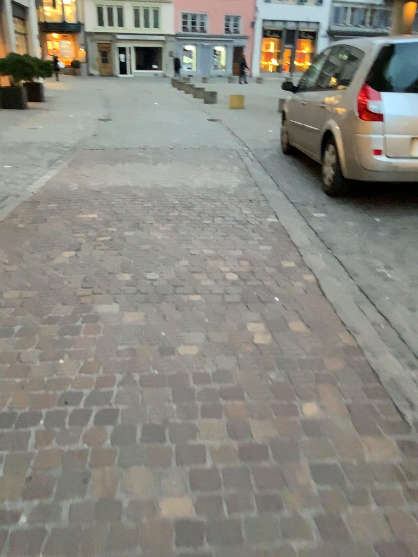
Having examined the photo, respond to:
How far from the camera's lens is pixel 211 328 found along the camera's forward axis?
2459 mm

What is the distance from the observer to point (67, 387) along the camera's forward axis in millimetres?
1970

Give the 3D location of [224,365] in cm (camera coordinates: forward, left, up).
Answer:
(215, -8, -44)

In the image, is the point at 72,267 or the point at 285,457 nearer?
the point at 285,457

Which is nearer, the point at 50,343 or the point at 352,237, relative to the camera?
the point at 50,343

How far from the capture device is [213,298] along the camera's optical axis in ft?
9.12

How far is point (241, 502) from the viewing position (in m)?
1.46

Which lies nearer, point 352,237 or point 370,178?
point 352,237

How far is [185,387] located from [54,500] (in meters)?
0.70

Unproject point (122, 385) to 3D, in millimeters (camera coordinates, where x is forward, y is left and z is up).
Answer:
(1989, 373, -488)

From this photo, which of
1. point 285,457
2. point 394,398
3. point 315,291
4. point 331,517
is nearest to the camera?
point 331,517

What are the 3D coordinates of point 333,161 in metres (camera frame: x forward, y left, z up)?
(4.88, -1.33, 1.18)

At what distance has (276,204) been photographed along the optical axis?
4.68 m

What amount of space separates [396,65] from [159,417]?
398 centimetres

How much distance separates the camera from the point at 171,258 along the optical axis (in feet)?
10.9

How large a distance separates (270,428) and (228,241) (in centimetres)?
209

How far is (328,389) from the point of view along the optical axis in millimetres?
2020

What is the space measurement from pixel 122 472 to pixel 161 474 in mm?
133

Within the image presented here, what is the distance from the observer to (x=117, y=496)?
1466mm

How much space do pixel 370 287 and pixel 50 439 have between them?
2173 mm

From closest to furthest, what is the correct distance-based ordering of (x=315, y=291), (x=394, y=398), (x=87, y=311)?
1. (x=394, y=398)
2. (x=87, y=311)
3. (x=315, y=291)

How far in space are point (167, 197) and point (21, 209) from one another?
147cm

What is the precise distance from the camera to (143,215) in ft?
14.0
